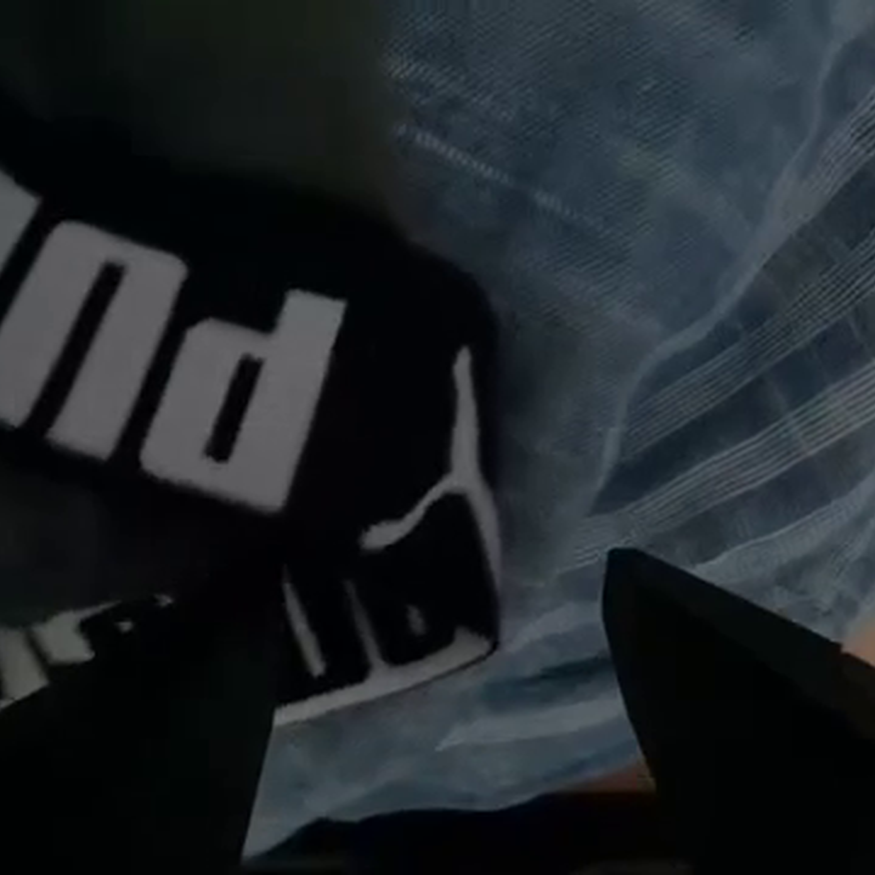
Q: which way to nudge the arm for the waistband lettering at (74, 365), left or right
Answer in a sentence.
A: Pretty sure it's left.
Q: What depth would a depth sensor at the camera report for the waistband lettering at (74, 365)? Report lengths in mm. Answer in a sentence.
A: The waistband lettering at (74, 365) sits about 92 millimeters away.
Q: Which one, up or down in the camera frame, makes the tool point straight at the waistband lettering at (74, 365)? Answer in a sentence.
A: Go up.
